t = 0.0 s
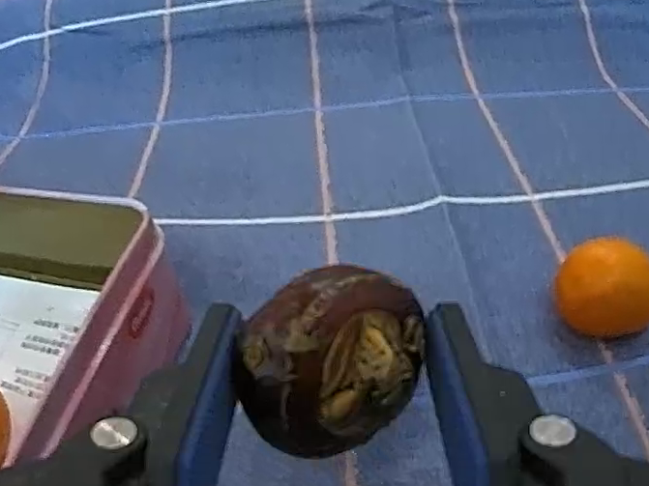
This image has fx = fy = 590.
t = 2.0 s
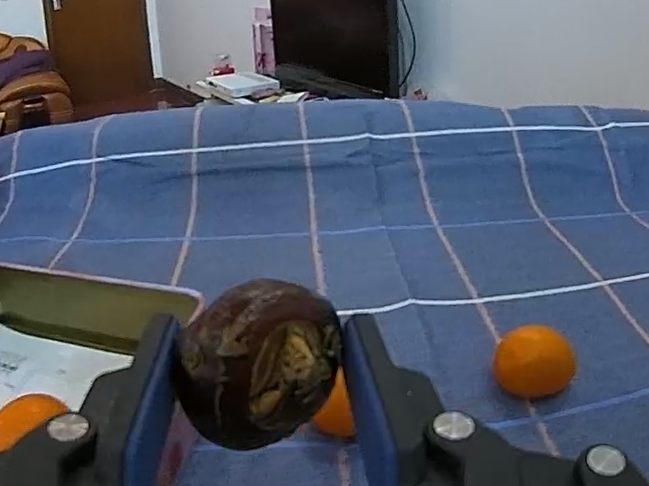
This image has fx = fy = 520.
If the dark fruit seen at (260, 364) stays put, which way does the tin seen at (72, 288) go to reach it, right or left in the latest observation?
right
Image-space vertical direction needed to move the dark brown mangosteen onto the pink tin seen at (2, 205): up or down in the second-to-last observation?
up
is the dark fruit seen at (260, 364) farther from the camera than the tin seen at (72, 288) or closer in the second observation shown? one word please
closer
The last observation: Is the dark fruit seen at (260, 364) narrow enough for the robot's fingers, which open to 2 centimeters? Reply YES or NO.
NO
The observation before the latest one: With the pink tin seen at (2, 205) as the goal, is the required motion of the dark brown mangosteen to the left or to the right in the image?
left
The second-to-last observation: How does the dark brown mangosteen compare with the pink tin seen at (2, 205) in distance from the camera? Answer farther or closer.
closer
